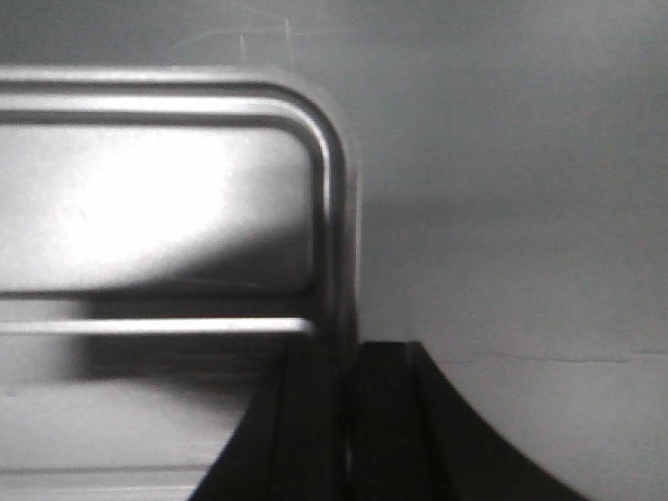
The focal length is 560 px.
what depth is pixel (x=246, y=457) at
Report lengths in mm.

80 mm

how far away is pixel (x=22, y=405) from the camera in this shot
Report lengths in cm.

13.0 cm

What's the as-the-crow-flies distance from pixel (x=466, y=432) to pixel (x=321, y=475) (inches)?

0.9 in

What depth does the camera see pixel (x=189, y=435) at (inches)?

5.3 in

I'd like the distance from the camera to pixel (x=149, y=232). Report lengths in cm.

12.1 cm

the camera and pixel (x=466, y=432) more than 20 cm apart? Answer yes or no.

No

